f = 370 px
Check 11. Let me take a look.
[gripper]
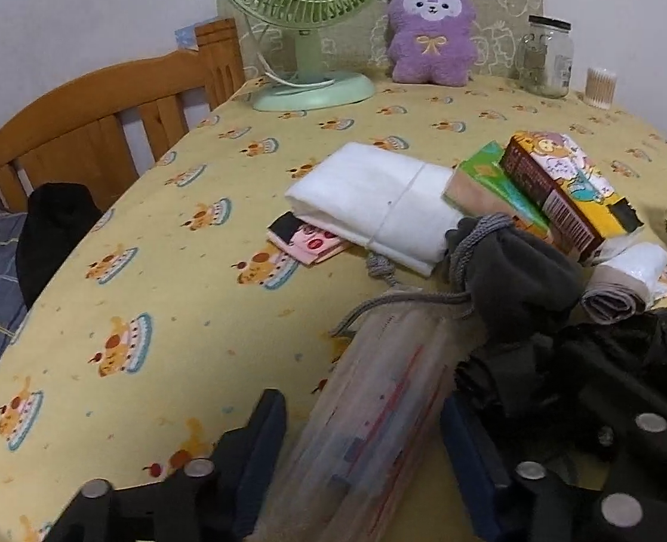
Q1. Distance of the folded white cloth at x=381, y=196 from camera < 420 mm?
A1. yes

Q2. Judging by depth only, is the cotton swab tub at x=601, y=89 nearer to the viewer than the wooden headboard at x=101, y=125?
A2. yes

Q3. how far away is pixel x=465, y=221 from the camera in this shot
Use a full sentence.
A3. The distance from the camera to pixel x=465, y=221 is 147 mm.

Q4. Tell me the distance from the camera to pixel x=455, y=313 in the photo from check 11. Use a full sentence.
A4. The range from the camera to pixel x=455, y=313 in the photo from check 11 is 130 mm.

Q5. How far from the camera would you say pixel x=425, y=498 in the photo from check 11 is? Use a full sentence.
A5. Looking through the camera, pixel x=425, y=498 in the photo from check 11 is about 96 mm away.

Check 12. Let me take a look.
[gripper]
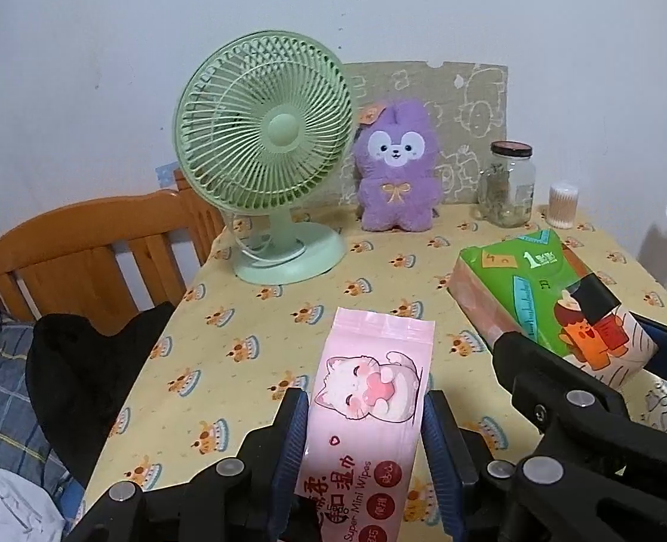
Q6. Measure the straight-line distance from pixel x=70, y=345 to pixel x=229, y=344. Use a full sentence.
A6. Pixel x=229, y=344 lies at a distance from pixel x=70, y=345 of about 503 mm.

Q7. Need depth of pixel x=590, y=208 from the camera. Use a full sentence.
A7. The range from the camera to pixel x=590, y=208 is 663 mm.

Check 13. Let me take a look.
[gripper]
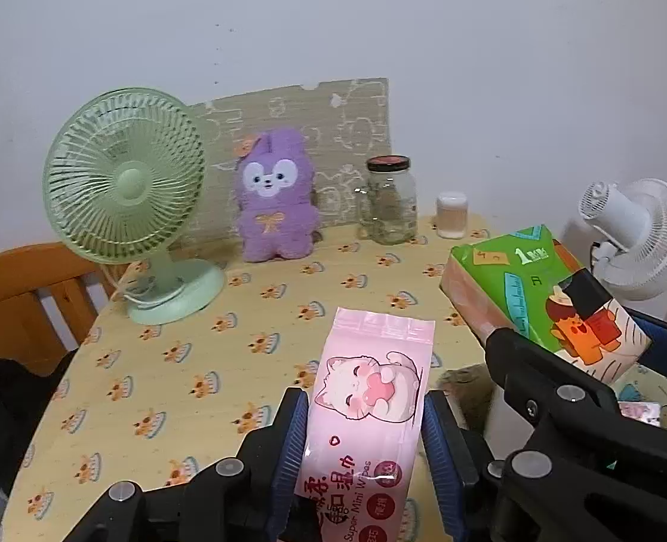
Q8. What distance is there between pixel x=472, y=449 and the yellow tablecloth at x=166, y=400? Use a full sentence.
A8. The Euclidean distance from pixel x=472, y=449 to the yellow tablecloth at x=166, y=400 measures 363 mm.

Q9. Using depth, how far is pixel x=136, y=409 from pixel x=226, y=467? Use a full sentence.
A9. Pixel x=136, y=409 and pixel x=226, y=467 are 347 mm apart.

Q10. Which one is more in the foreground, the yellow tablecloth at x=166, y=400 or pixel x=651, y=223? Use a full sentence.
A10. Measured from the camera, the closer of the yellow tablecloth at x=166, y=400 and pixel x=651, y=223 is the yellow tablecloth at x=166, y=400.

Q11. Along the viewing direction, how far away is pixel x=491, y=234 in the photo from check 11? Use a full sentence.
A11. As far as I can tell, pixel x=491, y=234 in the photo from check 11 is 134 mm from the camera.

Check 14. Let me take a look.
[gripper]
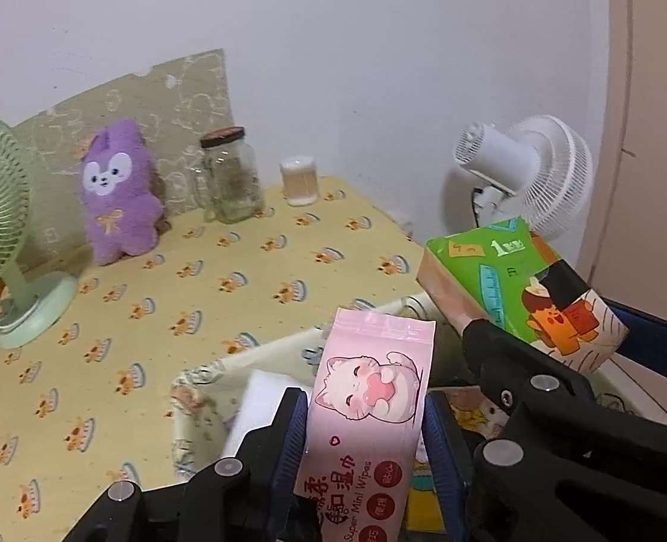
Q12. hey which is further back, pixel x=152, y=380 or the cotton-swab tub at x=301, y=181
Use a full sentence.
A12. Measured from the camera, the farther of pixel x=152, y=380 and the cotton-swab tub at x=301, y=181 is the cotton-swab tub at x=301, y=181.

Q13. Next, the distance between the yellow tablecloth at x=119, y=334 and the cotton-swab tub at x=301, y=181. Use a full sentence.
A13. In the real scene, the yellow tablecloth at x=119, y=334 and the cotton-swab tub at x=301, y=181 are separated by 347 mm, point to point.

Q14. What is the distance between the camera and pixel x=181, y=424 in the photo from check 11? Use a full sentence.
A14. The image puts pixel x=181, y=424 in the photo from check 11 at a depth of 124 mm.

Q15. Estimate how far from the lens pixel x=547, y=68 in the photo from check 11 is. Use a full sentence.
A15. Relative to the camera, pixel x=547, y=68 in the photo from check 11 sits at a depth of 451 mm.

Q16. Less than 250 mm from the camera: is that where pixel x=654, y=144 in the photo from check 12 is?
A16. no

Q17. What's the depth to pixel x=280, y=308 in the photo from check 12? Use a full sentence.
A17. Pixel x=280, y=308 in the photo from check 12 appears at a camera distance of 449 mm.

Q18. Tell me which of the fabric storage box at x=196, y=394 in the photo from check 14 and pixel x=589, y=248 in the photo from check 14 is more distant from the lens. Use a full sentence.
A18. Of the fabric storage box at x=196, y=394 in the photo from check 14 and pixel x=589, y=248 in the photo from check 14, the one farther from the camera is pixel x=589, y=248 in the photo from check 14.

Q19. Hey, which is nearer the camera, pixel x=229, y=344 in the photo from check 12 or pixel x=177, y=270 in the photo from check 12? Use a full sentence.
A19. Between pixel x=229, y=344 in the photo from check 12 and pixel x=177, y=270 in the photo from check 12, the one that comes first in depth is pixel x=229, y=344 in the photo from check 12.

